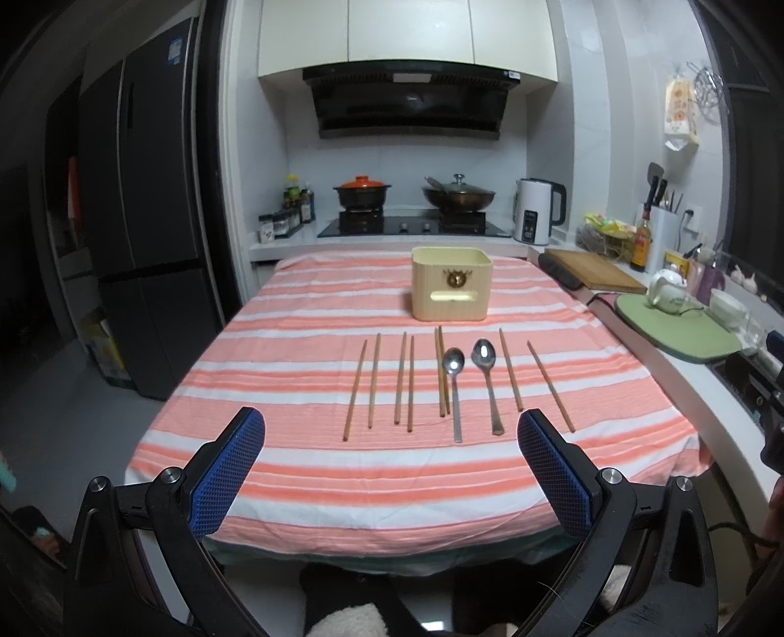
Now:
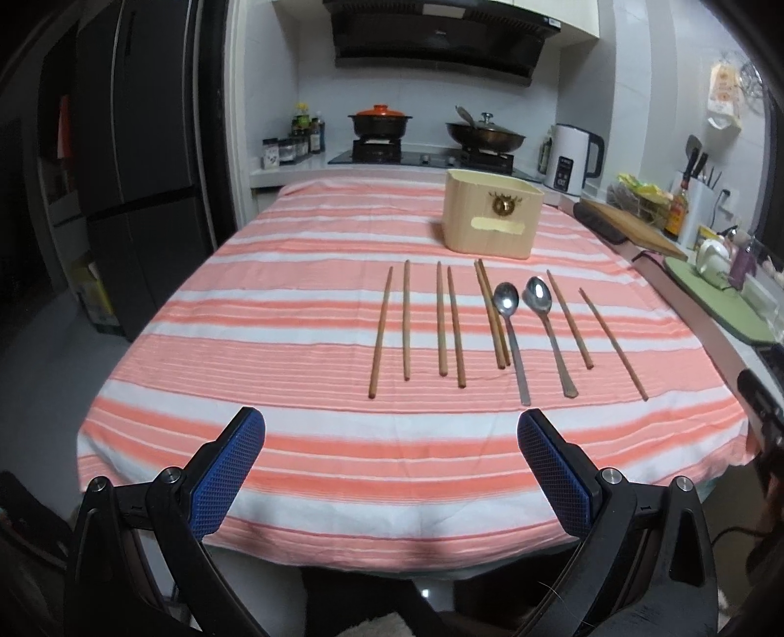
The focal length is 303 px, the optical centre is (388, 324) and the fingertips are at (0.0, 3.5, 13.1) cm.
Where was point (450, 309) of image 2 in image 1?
[408, 373]
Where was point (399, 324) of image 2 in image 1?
[368, 387]
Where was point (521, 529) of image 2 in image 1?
[443, 526]
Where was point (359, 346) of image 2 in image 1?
[339, 405]
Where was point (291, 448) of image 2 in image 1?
[291, 473]
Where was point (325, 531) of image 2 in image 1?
[312, 525]
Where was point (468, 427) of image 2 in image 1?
[411, 458]
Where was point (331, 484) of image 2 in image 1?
[316, 494]
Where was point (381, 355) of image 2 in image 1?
[353, 411]
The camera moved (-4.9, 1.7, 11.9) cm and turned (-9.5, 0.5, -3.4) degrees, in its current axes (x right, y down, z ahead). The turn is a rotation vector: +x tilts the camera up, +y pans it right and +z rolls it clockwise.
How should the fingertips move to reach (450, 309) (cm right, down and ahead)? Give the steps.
Same point in image 1: (408, 373)
Lens distortion: small
Corrected for the turn = (408, 373) rotated by (9.5, -0.5, 3.4) degrees = (404, 323)
Disparity in x = 404 - 450 = -46 px
Pixels from centre = 404 - 388 = 16 px
Depth = (focal length · move right - pixels from centre · move ahead) / disparity = (303 · (-4.9) - 16 · 11.9) / (-46) = (-1484.7 - 190.4) / (-46) = -1675.1 / (-46) = 36.4 cm
Right of the camera = (x - centre x) · depth / focal length = (450 - 388) · 36.4 / 303 = 7.4 cm
Down from the camera = (y - centre y) · depth / focal length = (309 - 324) · 36.4 / 303 = -1.8 cm
From the fingertips = (right, down, depth) - fingertips = (7.4, -1.8, 36.4) - (0.0, 3.5, 13.1) = (7.4, -5.3, 23.3) cm
Between the fingers? no
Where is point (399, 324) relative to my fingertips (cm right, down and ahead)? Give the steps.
Same point in image 1: (368, 387)
Lens distortion: small
Corrected for the turn = (368, 387) rotated by (9.5, -0.5, 3.4) degrees = (364, 335)
Disparity in x = 364 - 399 = -35 px
Pixels from centre = 364 - 388 = -24 px
Depth = (focal length · move right - pixels from centre · move ahead) / disparity = (303 · (-4.9) - (-24) · 11.9) / (-35) = (-1484.7 - (-285.6)) / (-35) = -1199.1 / (-35) = 34.3 cm
Right of the camera = (x - centre x) · depth / focal length = (399 - 388) · 34.3 / 303 = 1.2 cm
Down from the camera = (y - centre y) · depth / focal length = (324 - 324) · 34.3 / 303 = 0.0 cm
From the fingertips = (right, down, depth) - fingertips = (1.2, 0.0, 34.3) - (0.0, 3.5, 13.1) = (1.2, -3.5, 21.2) cm
Between the fingers? no
